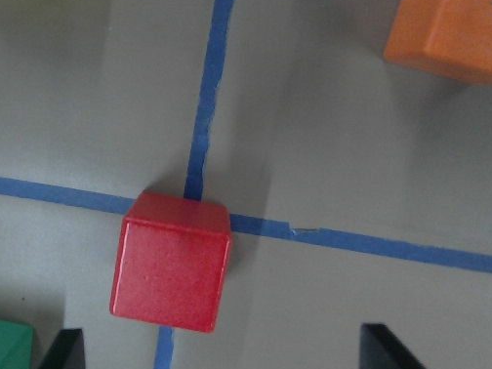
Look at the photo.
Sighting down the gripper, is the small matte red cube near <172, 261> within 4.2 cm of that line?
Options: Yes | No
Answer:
Yes
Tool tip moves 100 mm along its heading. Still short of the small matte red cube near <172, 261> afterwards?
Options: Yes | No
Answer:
No
